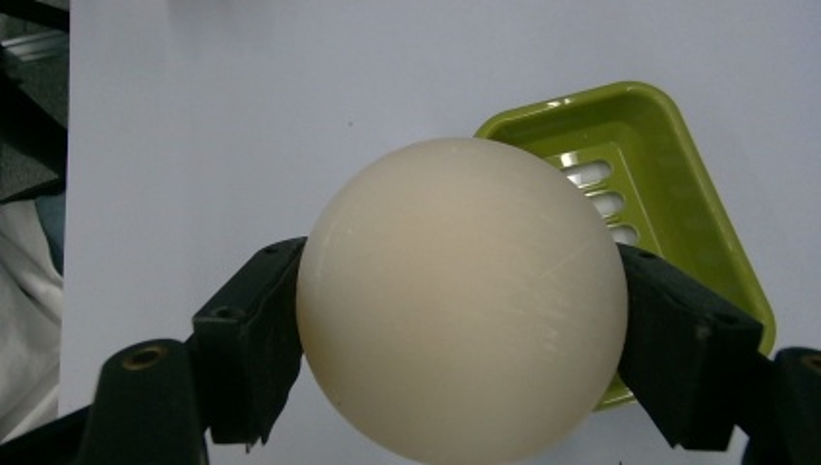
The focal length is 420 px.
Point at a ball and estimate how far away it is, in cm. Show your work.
Location: (463, 289)
Endpoints: (297, 301), (626, 301)
Span in the image = 626 - 297 = 329 px
True span ≈ 6.3 cm
Distance = focal length · true span / span in the image = 420 · 6.3 / 329 = 8.0 cm
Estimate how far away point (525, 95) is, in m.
0.23
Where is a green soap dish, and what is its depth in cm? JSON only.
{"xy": [608, 132], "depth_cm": 20.2}
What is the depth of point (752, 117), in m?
0.21
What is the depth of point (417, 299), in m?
0.07
